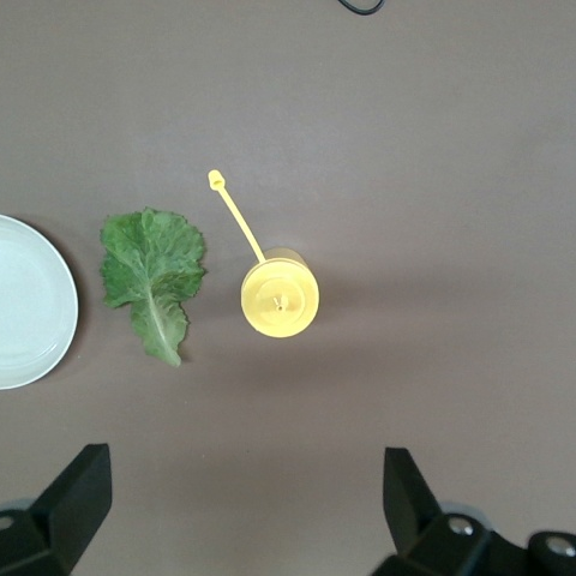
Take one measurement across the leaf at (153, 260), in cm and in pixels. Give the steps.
Actual size ≈ 16.5 cm
Endpoints: (153, 209), (153, 354)
Size in pixels = 354 − 209 = 145 px
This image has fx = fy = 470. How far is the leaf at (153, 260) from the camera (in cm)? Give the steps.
Distance from the camera = focal length × actual size / size in pixels = 470 × 16.5 / 145 = 53.5 cm
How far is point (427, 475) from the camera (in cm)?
56.9
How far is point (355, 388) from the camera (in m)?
0.552
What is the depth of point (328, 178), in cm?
51.6
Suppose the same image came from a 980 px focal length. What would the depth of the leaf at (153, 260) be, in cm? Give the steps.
Distance from the camera = focal length × actual size / size in pixels = 980 × 16.5 / 145 = 111.5 cm
